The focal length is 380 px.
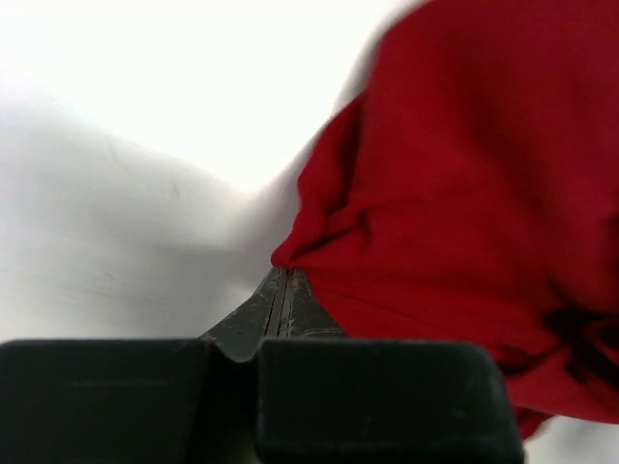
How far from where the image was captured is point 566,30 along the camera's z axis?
0.613ft

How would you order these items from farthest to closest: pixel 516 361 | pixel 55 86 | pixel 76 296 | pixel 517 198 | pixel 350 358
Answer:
pixel 516 361 > pixel 517 198 > pixel 76 296 > pixel 55 86 > pixel 350 358

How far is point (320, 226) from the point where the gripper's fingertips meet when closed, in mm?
48

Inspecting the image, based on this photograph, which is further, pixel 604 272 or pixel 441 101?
pixel 604 272

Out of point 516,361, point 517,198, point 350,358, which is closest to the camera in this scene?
point 350,358

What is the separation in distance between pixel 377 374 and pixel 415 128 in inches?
6.93

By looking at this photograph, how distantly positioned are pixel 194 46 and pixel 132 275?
0.373 feet

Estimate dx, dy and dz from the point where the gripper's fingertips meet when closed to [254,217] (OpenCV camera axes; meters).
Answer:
(-0.019, -0.026, 0.050)

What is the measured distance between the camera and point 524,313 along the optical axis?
9.00 inches

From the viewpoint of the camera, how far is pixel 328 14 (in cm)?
18.7

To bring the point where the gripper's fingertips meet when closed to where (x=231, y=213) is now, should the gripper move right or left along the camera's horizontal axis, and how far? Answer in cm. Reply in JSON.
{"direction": "left", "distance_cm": 3.1}

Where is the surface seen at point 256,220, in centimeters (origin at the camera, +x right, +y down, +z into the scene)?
(-2.4, -0.8, 20.0)

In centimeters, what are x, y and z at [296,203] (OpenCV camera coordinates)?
(-0.3, -1.7, 20.3)

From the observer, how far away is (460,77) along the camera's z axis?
18.9 centimetres

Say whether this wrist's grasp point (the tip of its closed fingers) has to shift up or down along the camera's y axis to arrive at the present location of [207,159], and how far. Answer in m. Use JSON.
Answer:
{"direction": "up", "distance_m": 0.054}

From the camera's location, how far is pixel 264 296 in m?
0.111

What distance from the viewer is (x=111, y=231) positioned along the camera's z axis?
0.598 ft

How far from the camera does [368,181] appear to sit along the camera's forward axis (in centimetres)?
18.9

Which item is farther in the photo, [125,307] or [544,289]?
[544,289]

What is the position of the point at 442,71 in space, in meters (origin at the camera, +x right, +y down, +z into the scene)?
(0.070, -0.082, 0.188)

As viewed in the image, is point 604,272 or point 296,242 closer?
point 296,242

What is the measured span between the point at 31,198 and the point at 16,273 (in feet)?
0.119

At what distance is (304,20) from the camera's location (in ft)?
0.606

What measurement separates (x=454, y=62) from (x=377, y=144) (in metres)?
0.056

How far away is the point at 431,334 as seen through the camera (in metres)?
0.219

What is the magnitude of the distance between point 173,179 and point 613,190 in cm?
23.6

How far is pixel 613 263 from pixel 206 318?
0.230 metres
